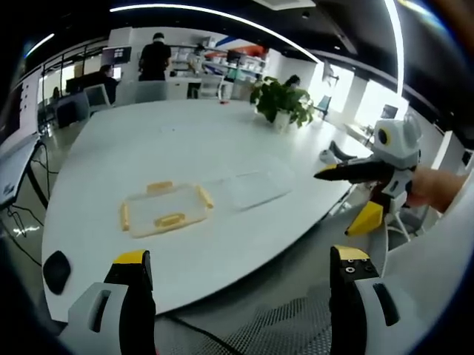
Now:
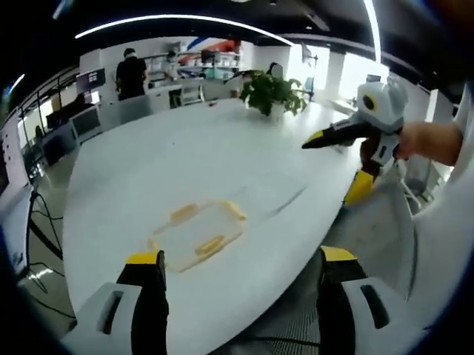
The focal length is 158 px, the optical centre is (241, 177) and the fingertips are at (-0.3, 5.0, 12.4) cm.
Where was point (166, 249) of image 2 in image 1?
[132, 214]
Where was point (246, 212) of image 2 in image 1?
[215, 201]
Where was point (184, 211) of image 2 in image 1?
[158, 186]
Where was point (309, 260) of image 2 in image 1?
[266, 264]
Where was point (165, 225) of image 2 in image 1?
[139, 194]
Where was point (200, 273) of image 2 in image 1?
[155, 244]
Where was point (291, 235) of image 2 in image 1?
[254, 234]
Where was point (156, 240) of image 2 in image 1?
[128, 205]
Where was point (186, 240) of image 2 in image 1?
[152, 212]
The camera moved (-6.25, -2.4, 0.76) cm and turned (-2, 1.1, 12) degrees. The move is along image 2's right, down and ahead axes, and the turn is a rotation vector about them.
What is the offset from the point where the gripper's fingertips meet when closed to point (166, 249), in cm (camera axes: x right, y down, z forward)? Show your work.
Same point in image 1: (132, 214)
Lens distortion: too large to triangulate
Estimated depth ≈ 25.5 cm
Right of the camera ≈ -14.3 cm
Down from the camera ≈ 13.7 cm
From the fingertips = (right, down, depth) - fingertips = (-14.3, 13.7, 25.5) - (-0.3, 5.0, 12.4) = (-14.0, 8.7, 13.1) cm
If I closed now, would that point be between the fingertips? no
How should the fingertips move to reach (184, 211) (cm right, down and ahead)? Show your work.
Same point in image 1: (158, 186)
Lens distortion: too large to triangulate
Estimated depth ≈ 30.5 cm
Right of the camera ≈ -11.8 cm
Down from the camera ≈ 7.0 cm
From the fingertips = (right, down, depth) - fingertips = (-11.8, 7.0, 30.5) - (-0.3, 5.0, 12.4) = (-11.5, 2.0, 18.1) cm
If I closed now, would that point be between the fingertips? no
